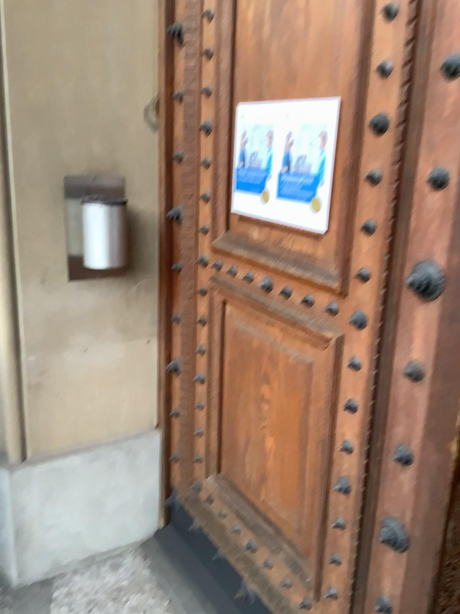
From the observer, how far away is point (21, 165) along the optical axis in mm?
1722

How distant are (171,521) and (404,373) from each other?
1.45 m

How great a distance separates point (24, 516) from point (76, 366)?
1.86 feet

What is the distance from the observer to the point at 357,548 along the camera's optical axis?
1.32 meters

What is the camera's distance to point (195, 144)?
177 centimetres

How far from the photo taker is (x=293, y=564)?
5.29 feet

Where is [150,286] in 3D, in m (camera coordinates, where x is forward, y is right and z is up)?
(2.07, -0.29, 0.07)

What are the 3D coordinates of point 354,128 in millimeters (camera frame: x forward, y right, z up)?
(1183, 264, 379)

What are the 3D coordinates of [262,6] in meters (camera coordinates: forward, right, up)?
(1.44, 0.08, 0.78)

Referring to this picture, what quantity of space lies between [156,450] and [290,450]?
84 cm

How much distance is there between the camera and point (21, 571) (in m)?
2.07

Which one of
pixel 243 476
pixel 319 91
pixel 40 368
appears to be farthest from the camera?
pixel 40 368

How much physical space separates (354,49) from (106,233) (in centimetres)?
94

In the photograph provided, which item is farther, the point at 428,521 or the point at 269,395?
the point at 269,395

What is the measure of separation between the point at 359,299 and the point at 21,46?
1.24 meters

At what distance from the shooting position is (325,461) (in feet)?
4.62

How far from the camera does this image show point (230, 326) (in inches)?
69.3

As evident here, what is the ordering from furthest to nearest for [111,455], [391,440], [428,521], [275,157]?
1. [111,455]
2. [275,157]
3. [391,440]
4. [428,521]

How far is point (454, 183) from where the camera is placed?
976 mm

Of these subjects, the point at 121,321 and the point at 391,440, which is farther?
the point at 121,321

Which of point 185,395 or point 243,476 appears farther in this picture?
point 185,395

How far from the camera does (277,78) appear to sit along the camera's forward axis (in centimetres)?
141

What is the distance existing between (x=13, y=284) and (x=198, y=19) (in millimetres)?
1006
